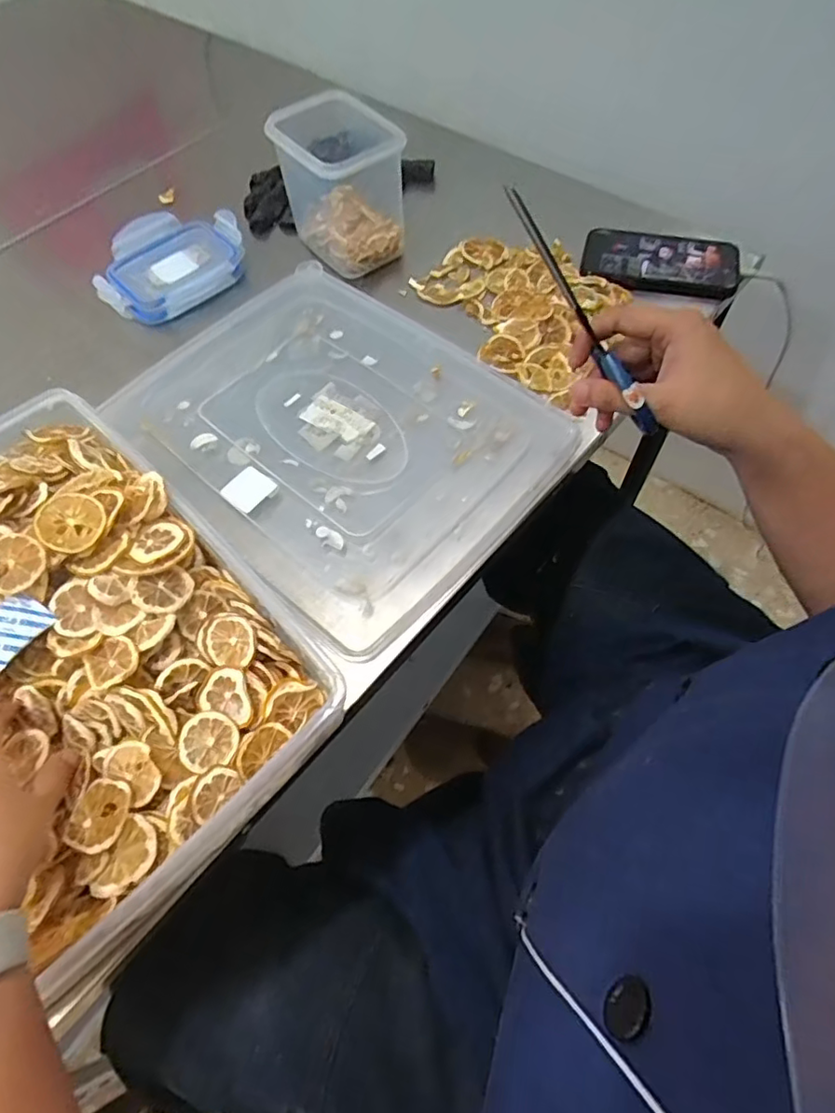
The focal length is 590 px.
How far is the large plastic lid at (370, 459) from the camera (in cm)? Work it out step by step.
Opposite edges: (216, 320), (467, 568)
True span across the line of sight ≈ 31.4 cm
Span in the image = √((467 − 216)² + (568 − 320)²) = 353 px
Distance from the camera = focal length × true span ÷ span in the image = 590 × 31.4 ÷ 353 = 52.5 cm
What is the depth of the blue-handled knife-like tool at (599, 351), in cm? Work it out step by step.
Opposite edges: (504, 188), (656, 432)
True span across the line of sight ≈ 17.8 cm
Span in the image = √((656 − 504)² + (432 − 188)²) = 287 px
Distance from the camera = focal length × true span ÷ span in the image = 590 × 17.8 ÷ 287 = 36.6 cm
